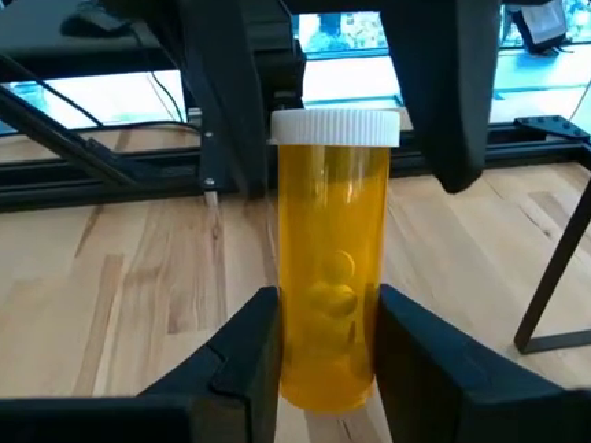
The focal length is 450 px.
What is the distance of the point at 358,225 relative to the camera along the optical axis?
0.091 m

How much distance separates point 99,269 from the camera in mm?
371

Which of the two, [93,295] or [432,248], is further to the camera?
[432,248]

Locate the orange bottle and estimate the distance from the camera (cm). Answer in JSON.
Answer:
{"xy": [333, 248], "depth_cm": 9.1}

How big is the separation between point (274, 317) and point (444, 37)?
65 mm

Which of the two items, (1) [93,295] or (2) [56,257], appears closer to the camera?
(1) [93,295]

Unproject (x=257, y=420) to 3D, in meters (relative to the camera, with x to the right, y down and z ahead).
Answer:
(-0.006, 0.031, 0.068)

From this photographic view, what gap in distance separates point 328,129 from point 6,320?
0.339 metres

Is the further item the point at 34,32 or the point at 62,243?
the point at 34,32

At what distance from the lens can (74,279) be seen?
36.1 centimetres

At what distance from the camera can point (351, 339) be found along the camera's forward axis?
93 millimetres

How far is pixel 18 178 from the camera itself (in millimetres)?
465

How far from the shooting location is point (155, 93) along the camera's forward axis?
696 millimetres

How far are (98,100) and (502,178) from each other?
0.579 m

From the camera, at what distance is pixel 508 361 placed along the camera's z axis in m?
0.068

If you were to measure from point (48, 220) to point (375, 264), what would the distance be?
42.3 cm

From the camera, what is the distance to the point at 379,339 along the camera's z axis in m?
0.092

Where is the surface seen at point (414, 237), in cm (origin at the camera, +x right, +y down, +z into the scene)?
(10.8, 1.5, 40.6)
